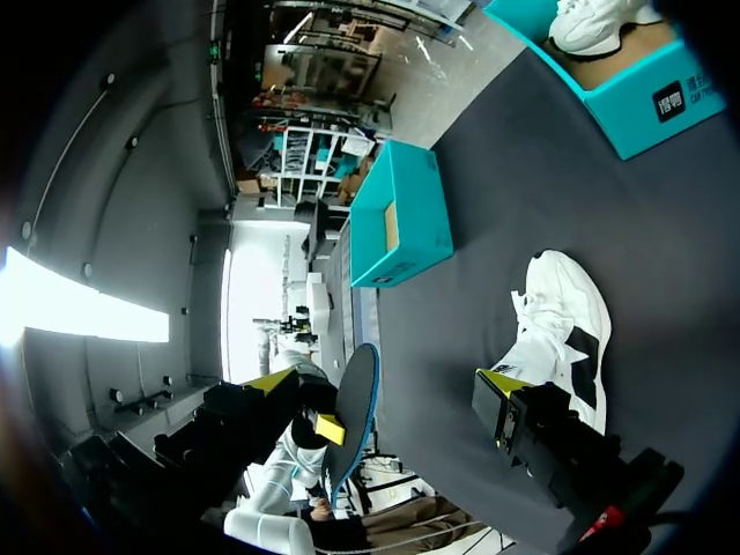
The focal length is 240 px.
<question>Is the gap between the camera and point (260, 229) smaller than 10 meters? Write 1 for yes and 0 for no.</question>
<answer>1</answer>
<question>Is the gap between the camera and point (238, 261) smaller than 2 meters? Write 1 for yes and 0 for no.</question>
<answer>0</answer>
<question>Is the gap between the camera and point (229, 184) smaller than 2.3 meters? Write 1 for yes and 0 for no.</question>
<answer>0</answer>
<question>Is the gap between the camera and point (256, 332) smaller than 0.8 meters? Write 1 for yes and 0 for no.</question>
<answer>0</answer>
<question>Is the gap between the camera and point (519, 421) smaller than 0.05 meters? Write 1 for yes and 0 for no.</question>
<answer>0</answer>
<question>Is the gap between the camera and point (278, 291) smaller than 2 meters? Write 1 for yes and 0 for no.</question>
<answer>0</answer>
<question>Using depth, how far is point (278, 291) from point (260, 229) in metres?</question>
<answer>1.40 meters</answer>
